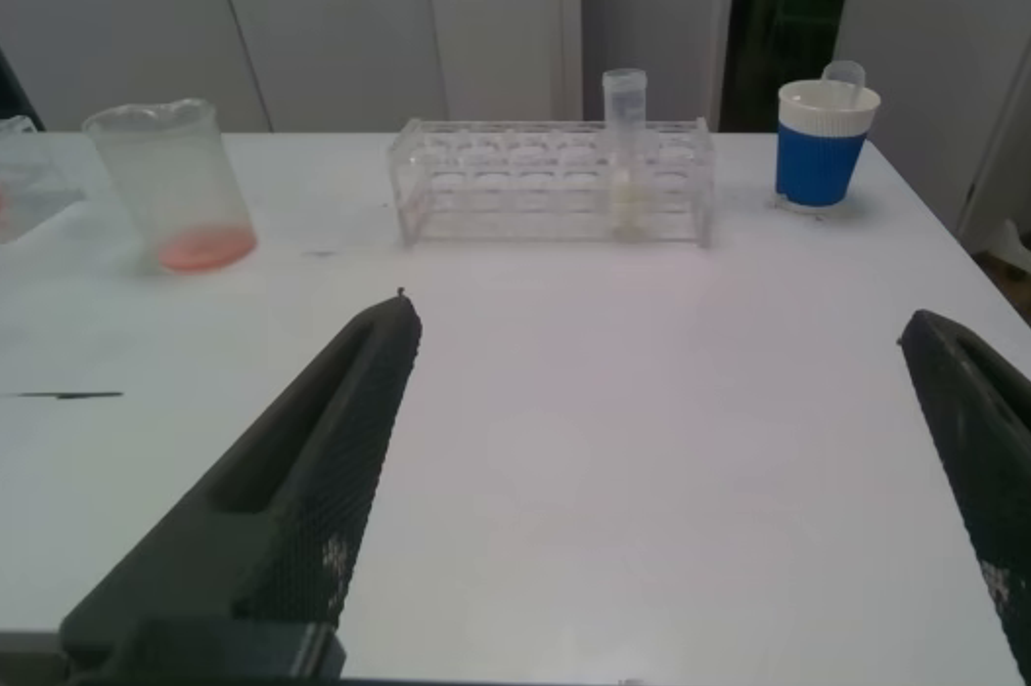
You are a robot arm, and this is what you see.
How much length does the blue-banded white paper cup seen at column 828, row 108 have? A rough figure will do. 4 in
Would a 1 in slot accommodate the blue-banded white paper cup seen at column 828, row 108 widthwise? No
